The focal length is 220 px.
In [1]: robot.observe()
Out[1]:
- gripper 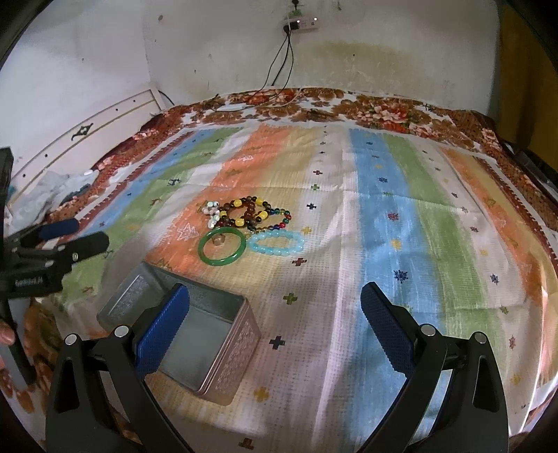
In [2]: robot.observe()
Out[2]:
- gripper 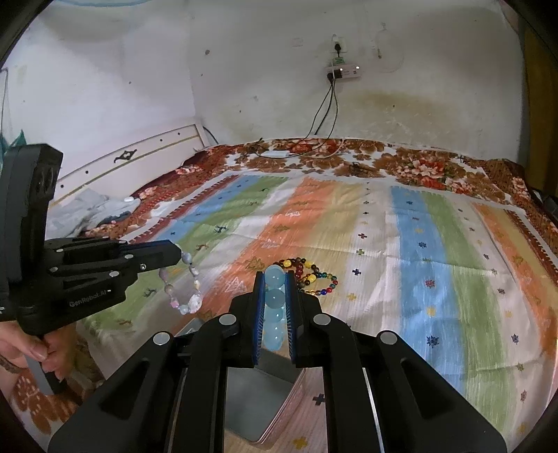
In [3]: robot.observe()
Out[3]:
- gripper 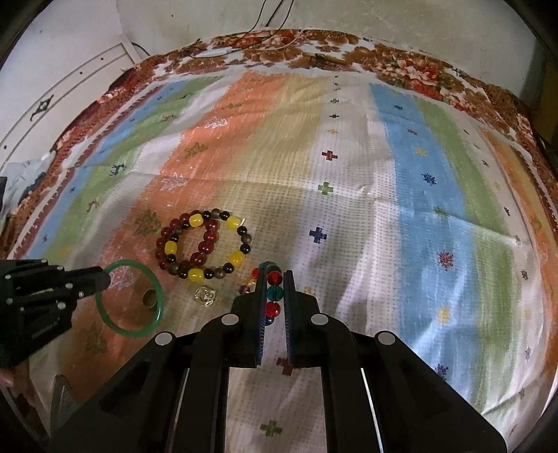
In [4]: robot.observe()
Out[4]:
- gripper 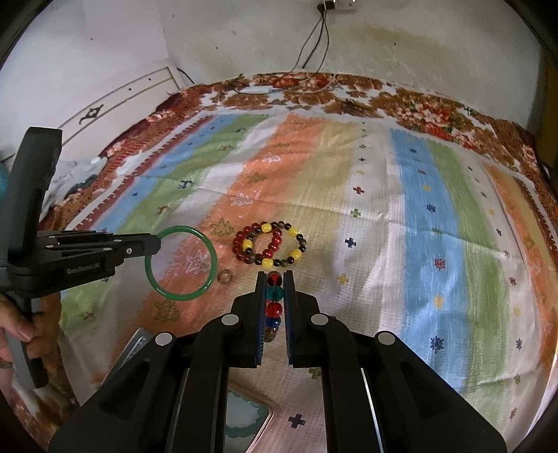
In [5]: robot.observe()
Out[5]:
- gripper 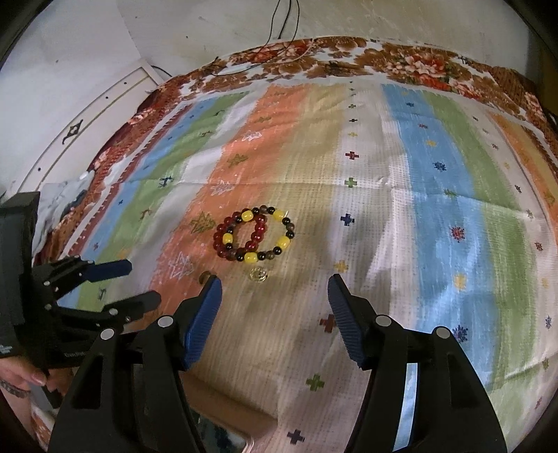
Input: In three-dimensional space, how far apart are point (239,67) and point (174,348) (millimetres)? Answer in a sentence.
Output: It comes to 978 mm.
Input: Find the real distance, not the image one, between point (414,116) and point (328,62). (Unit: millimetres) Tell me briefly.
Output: Around 415 mm, point to point.
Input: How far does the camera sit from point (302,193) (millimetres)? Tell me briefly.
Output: Estimated at 275 mm.
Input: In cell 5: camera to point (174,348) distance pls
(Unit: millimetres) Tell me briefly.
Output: Somewhere near 63 mm.
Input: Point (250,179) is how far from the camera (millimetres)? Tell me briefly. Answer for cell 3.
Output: Maybe 241 mm.
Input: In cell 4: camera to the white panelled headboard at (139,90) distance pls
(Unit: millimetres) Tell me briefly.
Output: Close to 776 mm.
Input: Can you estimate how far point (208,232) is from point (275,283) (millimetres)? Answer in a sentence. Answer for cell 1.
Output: It comes to 148 mm.
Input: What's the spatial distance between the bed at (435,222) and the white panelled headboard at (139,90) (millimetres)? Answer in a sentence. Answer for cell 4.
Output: It comes to 1318 mm.
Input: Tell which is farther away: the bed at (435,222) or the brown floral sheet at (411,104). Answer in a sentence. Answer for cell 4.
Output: The more distant is the brown floral sheet.
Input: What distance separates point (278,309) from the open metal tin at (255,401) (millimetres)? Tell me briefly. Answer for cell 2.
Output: About 169 mm apart.
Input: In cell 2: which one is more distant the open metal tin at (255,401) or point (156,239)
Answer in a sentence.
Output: It's point (156,239).
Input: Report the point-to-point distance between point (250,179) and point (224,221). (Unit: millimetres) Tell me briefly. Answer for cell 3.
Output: Around 62 mm, point to point.
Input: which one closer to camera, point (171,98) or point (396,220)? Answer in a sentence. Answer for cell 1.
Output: Point (396,220) is nearer the lens.
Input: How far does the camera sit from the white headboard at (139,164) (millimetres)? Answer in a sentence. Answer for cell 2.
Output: I'd estimate 923 mm.
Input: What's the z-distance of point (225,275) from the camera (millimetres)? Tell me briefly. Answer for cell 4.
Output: Maybe 271 mm.
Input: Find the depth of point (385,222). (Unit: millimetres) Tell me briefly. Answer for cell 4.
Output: 299 mm.
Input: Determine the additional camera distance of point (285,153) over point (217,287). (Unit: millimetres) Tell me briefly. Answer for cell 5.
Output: Estimated 221 mm.
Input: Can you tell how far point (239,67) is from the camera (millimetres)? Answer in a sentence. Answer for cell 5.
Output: Its depth is about 708 mm.
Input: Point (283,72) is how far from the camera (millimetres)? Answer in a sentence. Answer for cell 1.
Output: The camera is 890 mm from point (283,72).
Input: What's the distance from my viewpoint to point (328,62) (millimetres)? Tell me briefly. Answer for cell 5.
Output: Depth: 554 mm.
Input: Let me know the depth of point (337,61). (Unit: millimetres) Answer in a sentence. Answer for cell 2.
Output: I'd say 788 mm.
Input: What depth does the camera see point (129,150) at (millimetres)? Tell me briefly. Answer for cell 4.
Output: Approximately 599 mm.
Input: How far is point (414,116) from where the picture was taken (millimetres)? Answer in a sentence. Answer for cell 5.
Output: It's 329 mm away.
